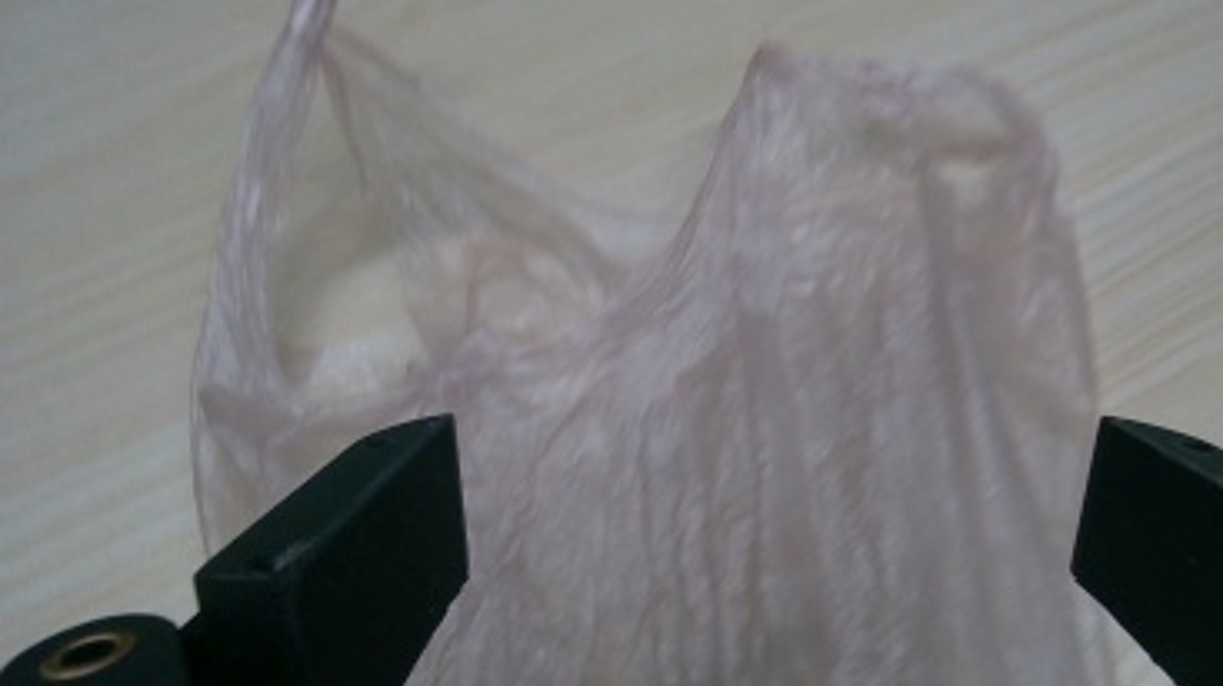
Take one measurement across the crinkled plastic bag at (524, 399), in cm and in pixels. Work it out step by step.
Physical size ~ 21.6 cm
Endpoints: (194, 399), (1094, 399)
Size in the image = 1094 - 194 = 900 px
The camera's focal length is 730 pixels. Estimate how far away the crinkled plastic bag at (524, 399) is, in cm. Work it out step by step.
Distance from the camera = focal length * physical size / size in the image = 730 * 21.6 / 900 = 17.5 cm
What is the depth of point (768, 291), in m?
0.19
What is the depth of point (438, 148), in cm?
21.0
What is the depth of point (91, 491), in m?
0.16
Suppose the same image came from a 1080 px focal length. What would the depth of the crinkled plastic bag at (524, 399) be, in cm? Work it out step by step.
Distance from the camera = focal length * physical size / size in the image = 1080 * 21.6 / 900 = 25.9 cm
